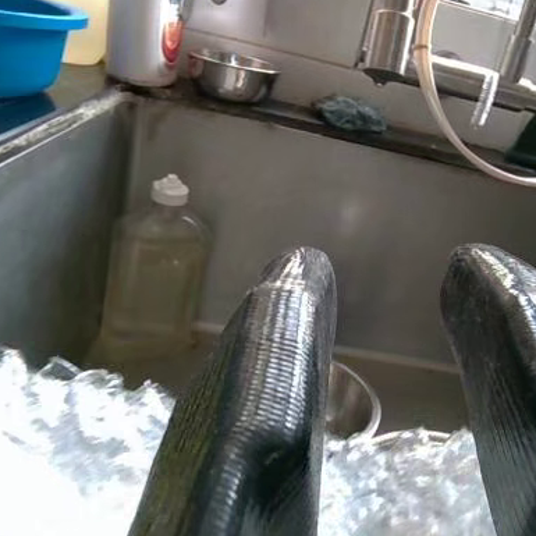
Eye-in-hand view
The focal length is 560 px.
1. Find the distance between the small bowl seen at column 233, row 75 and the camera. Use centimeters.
48.6
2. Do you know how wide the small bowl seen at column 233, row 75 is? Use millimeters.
71
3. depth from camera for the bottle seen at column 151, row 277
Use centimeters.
47.7
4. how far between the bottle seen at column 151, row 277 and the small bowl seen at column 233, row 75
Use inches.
7.5
